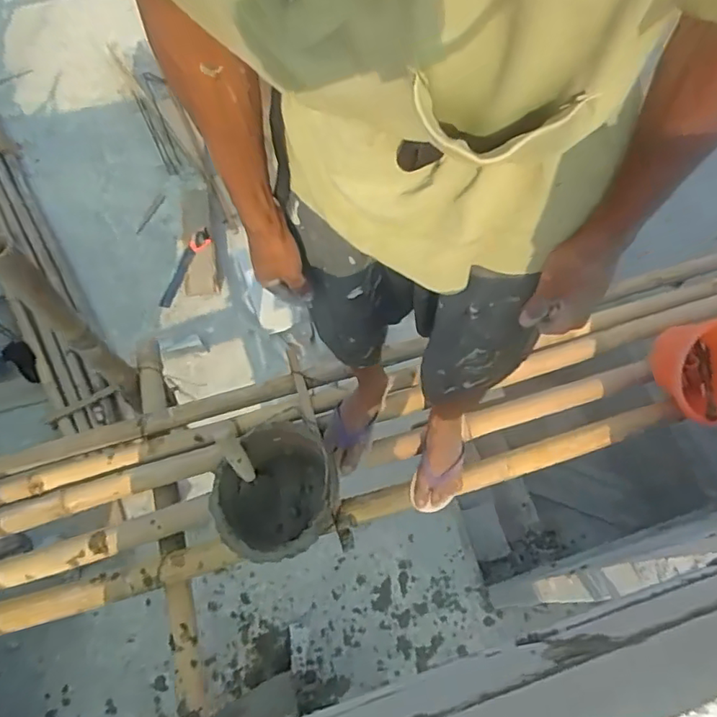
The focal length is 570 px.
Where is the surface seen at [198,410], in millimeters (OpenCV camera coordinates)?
(-389, 126, 1413)

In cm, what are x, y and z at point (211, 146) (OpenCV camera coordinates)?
(-15.1, -21.9, 58.7)

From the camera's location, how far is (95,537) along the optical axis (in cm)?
125.6

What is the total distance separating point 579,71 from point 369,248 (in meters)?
0.40

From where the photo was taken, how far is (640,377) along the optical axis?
1.40 m

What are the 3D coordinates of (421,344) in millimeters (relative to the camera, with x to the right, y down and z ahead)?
(155, -34, 1381)

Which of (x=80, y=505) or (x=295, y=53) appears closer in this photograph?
(x=295, y=53)

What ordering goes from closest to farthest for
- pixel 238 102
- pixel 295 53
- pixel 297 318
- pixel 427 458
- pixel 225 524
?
pixel 295 53 < pixel 238 102 < pixel 225 524 < pixel 427 458 < pixel 297 318

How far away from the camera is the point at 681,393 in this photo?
4.242ft

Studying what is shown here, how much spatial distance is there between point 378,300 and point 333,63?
516mm

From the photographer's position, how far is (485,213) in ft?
1.78

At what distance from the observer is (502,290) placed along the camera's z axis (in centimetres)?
64.6

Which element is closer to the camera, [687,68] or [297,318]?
[687,68]

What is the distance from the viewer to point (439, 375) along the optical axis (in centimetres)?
84.2

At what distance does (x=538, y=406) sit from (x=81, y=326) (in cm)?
106.7

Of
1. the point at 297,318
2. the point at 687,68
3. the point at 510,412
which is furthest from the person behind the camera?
the point at 297,318

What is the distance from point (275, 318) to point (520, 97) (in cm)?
262.0

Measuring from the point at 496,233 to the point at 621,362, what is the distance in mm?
1004

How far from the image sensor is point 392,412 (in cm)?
136.1

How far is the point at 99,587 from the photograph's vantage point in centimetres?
130.9

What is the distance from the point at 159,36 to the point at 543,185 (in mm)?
362

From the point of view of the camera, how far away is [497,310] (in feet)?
2.26

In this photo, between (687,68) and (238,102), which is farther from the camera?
(238,102)
